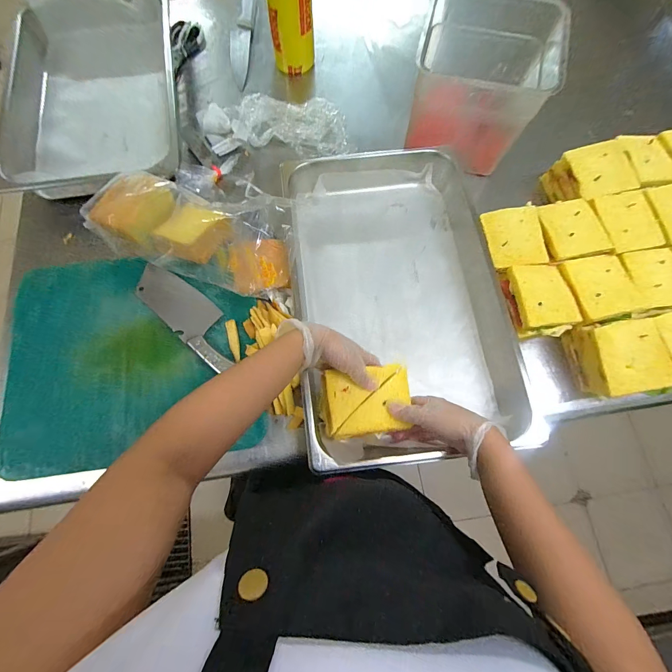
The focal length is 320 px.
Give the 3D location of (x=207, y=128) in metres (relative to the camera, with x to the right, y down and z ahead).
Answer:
(-0.263, -0.422, 0.644)

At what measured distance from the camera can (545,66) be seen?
0.600 m

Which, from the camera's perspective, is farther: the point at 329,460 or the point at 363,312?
the point at 363,312

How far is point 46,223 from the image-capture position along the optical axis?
0.635 metres

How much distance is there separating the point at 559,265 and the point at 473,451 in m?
0.356

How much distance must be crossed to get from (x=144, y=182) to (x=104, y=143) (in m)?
0.282

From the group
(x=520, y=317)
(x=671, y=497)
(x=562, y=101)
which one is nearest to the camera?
(x=520, y=317)

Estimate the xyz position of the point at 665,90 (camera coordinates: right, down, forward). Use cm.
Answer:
(101.3, -75.3, 102.2)

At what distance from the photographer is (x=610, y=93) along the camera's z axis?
3.493 ft

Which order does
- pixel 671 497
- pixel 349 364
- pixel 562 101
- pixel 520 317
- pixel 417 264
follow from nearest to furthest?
pixel 349 364
pixel 520 317
pixel 417 264
pixel 562 101
pixel 671 497

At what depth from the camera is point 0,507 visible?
0.468 m

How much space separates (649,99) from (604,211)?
0.904m

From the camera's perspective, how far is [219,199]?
24.61 inches

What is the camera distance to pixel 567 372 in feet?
1.771

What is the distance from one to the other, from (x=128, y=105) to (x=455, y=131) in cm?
70.1

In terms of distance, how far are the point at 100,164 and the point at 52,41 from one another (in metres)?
0.358

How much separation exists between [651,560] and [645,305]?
146.2cm

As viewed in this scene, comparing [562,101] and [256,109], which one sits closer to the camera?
[256,109]

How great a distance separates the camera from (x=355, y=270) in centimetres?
58.9

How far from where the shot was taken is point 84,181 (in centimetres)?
61.4

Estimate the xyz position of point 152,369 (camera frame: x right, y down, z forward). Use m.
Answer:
(-0.290, 0.053, 0.494)

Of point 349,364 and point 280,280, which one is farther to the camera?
point 280,280

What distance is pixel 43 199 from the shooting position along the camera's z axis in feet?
2.037
